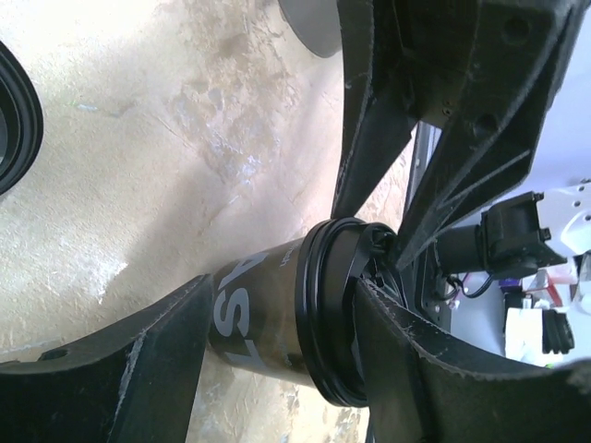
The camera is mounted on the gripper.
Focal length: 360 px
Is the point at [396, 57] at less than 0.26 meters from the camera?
Yep.

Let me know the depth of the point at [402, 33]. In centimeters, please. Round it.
Roughly 16 centimeters.

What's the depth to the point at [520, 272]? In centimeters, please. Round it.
Roughly 42 centimeters.

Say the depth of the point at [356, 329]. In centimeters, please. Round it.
Roughly 13 centimeters.

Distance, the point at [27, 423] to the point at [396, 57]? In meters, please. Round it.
Roughly 0.17 meters.

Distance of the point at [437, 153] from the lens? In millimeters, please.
Roughly 145 millimeters.

